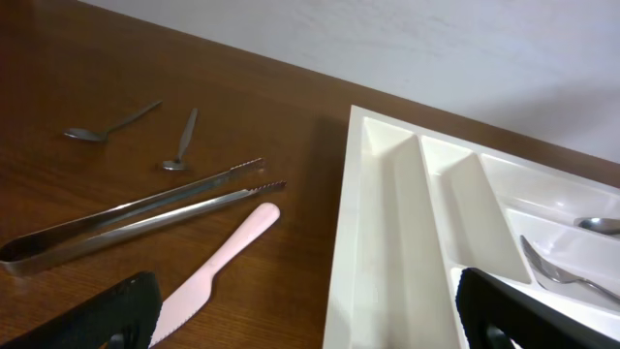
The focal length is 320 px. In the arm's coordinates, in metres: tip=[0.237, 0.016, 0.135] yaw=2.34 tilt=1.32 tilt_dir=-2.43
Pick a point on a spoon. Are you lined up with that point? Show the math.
Spoon: at (80, 134)
Spot straight below the gripper: below the picture
Error right in the picture ≈ -0.208 m
Error up in the picture ≈ 0.218 m
Picture right, in the arm's axes = (cos(yaw), sin(yaw)) = (cos(2.34), sin(2.34)) = (-0.696, 0.718)
Picture up, in the arm's axes = (-sin(yaw), cos(yaw)) = (-0.718, -0.696)
Move = error right × picture right + error up × picture up = -0.208 × (-0.696, 0.718) + 0.218 × (-0.718, -0.696) = (-0.012, -0.301) m
Goal = tip + move = (0.237, 0.016) + (-0.012, -0.301) = (0.225, -0.285) m
Distance to move = √((-0.012)² + (-0.301)²) = 0.301 m
Lined up (within 0.02 m)? 0.301 ≥ 0.02, so no
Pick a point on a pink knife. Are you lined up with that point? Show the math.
Pink knife: at (186, 301)
Spot straight below the gripper: below the picture
Error right in the picture ≈ -0.054 m
Error up in the picture ≈ 0.059 m
Picture right, in the arm's axes = (cos(yaw), sin(yaw)) = (cos(2.34), sin(2.34)) = (-0.696, 0.718)
Picture up, in the arm's axes = (-sin(yaw), cos(yaw)) = (-0.718, -0.696)
Move = error right × picture right + error up × picture up = -0.054 × (-0.696, 0.718) + 0.059 × (-0.718, -0.696) = (-0.005, -0.080) m
Goal = tip + move = (0.237, 0.016) + (-0.005, -0.080) = (0.232, -0.064) m
Distance to move = √((-0.005)² + (-0.080)²) = 0.080 m
Lined up (within 0.02 m)? 0.080 ≥ 0.02, so no
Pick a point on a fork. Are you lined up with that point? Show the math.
Fork: at (545, 267)
Spot straight below the gripper: below the picture
Error right in the picture ≈ 0.303 m
Error up in the picture ≈ 0.146 m
Picture right, in the arm's axes = (cos(yaw), sin(yaw)) = (cos(2.34), sin(2.34)) = (-0.696, 0.718)
Picture up, in the arm's axes = (-sin(yaw), cos(yaw)) = (-0.718, -0.696)
Move = error right × picture right + error up × picture up = 0.303 × (-0.696, 0.718) + 0.146 × (-0.718, -0.696) = (-0.316, 0.116) m
Goal = tip + move = (0.237, 0.016) + (-0.316, 0.116) = (-0.079, 0.132) m
Distance to move = √((-0.316)² + 0.116²) = 0.337 m
Lined up (within 0.02 m)? 0.337 ≥ 0.02, so no
